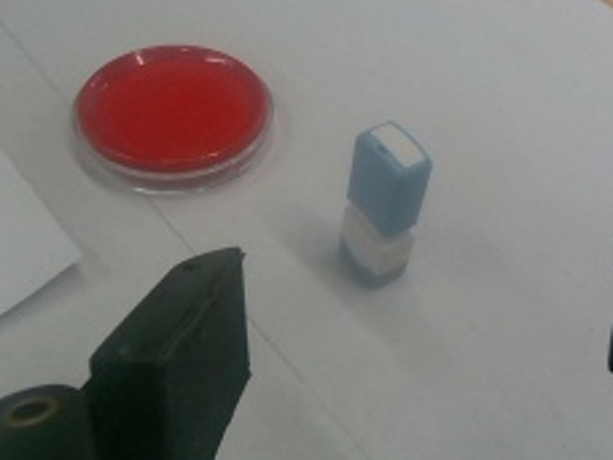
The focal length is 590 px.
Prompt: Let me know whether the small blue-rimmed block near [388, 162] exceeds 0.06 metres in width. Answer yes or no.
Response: No.

